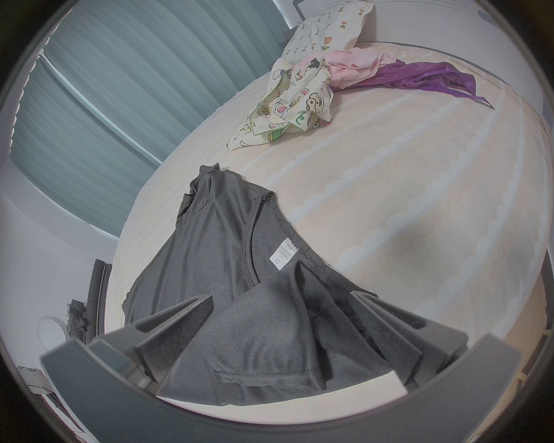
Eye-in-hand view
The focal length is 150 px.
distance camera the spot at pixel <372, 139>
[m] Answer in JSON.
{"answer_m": 0.171}

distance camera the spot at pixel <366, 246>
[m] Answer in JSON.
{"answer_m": 0.125}

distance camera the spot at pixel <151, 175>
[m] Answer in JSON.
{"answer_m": 1.299}

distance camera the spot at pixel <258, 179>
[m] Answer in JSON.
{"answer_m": 0.240}

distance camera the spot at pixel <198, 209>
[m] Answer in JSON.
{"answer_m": 0.277}

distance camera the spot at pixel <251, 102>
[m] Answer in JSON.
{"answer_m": 0.514}

